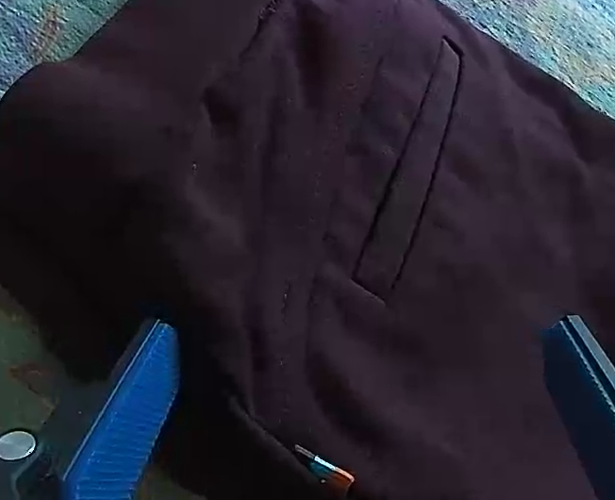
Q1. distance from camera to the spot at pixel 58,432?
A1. Around 0.08 m.

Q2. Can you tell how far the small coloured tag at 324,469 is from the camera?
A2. 0.14 m, roughly.

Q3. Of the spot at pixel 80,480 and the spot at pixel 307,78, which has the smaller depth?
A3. It looks like the spot at pixel 80,480 is nearer.

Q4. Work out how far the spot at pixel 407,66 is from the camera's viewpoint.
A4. 0.19 m from the camera.

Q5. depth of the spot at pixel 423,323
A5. Somewhere near 0.17 m.

